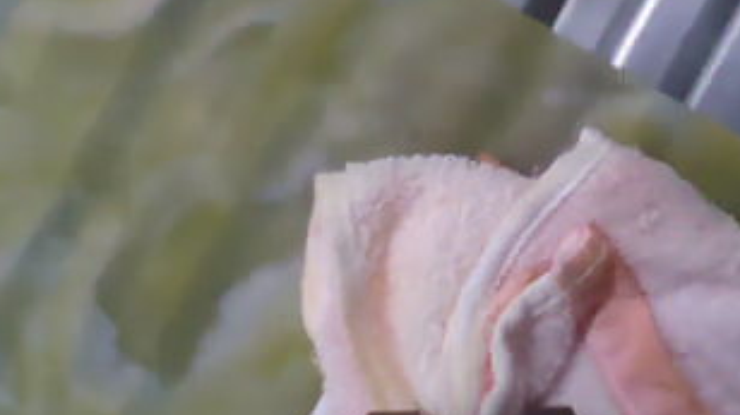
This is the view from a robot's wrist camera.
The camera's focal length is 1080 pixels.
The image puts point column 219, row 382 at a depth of two hundred eighty-six millimetres.
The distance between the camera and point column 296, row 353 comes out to two hundred eighty-three millimetres.
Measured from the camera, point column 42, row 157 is two hundred eighty-two millimetres away.
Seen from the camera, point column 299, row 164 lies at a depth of two hundred seventy-seven millimetres.
